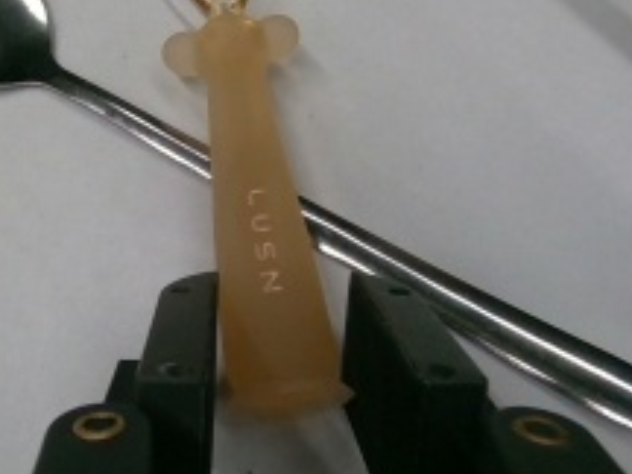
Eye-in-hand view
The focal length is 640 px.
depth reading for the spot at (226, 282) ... 8.8 cm
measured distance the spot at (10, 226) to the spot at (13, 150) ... 1.7 cm
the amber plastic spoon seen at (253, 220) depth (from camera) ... 9.2 cm
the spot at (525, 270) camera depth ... 12.1 cm
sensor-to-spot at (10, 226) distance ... 11.5 cm
